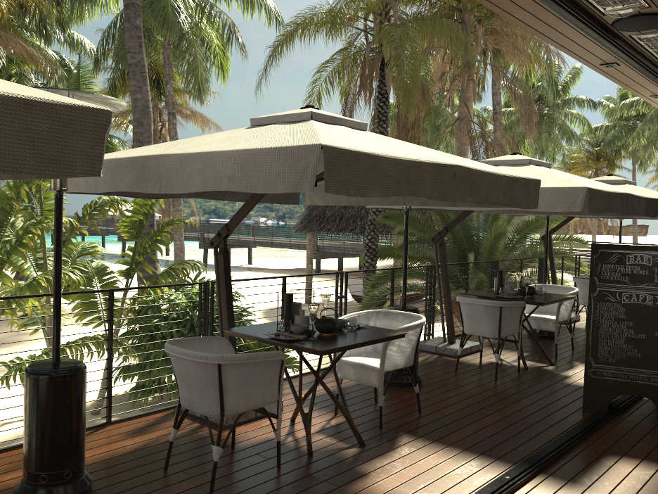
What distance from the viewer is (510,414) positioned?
5.08 metres

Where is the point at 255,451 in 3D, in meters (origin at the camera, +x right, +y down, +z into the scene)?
(-0.48, 1.34, 4.13)

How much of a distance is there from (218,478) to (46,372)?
3.86 ft

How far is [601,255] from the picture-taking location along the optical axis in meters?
5.39

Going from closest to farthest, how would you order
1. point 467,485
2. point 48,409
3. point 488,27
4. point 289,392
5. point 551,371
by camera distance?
point 48,409 → point 467,485 → point 289,392 → point 551,371 → point 488,27

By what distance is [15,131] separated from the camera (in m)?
1.74

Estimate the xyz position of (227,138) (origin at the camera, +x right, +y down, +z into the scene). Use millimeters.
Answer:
(-608, -651, 3725)

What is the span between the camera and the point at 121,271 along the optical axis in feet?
34.0

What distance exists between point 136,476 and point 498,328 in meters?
3.77

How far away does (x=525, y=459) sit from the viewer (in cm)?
404

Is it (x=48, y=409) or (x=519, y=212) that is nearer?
(x=48, y=409)

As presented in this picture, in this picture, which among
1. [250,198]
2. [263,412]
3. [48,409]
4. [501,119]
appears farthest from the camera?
[501,119]

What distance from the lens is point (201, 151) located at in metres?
3.27

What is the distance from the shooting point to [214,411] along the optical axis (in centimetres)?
354

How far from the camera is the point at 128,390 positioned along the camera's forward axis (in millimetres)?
11741

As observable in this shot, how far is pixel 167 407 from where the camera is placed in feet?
16.1

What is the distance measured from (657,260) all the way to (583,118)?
48.3 m

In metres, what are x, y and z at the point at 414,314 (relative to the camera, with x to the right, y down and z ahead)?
(0.70, 0.55, 5.09)

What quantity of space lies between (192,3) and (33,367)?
20237 mm

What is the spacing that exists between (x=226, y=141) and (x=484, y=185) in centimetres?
158

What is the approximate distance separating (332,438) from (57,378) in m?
1.95

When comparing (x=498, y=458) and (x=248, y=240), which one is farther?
(x=248, y=240)

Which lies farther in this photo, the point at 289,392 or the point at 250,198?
the point at 289,392
